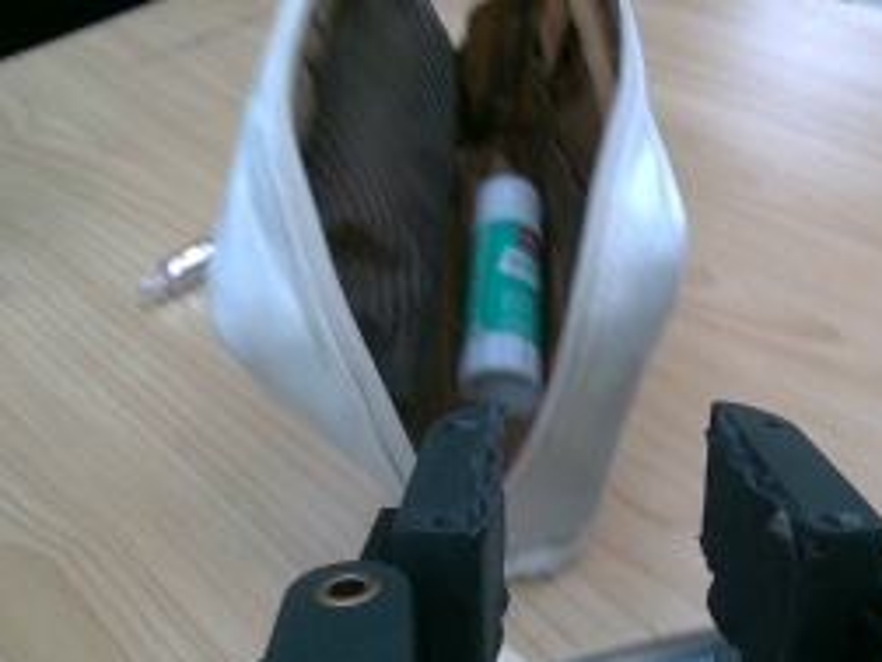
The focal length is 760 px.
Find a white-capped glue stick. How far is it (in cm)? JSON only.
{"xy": [502, 316], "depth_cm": 22.8}
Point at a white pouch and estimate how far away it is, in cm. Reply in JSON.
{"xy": [544, 113], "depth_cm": 24.2}
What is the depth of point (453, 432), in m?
0.096
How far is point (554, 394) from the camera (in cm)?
14.5
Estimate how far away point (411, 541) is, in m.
0.074
